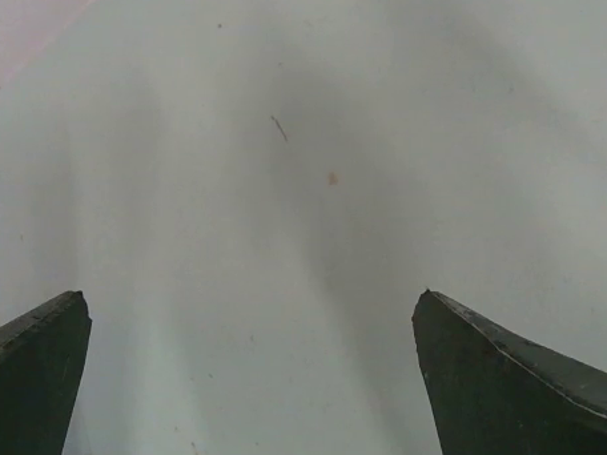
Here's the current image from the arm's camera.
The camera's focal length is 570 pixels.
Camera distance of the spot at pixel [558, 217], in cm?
25 cm.
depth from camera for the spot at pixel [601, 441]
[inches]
3 in.
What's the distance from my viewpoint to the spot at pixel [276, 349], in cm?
29 cm.
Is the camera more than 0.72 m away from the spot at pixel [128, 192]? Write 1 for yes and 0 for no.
0
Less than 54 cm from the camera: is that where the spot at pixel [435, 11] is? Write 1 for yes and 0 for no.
1
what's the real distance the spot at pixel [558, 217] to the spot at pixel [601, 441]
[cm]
19 cm.
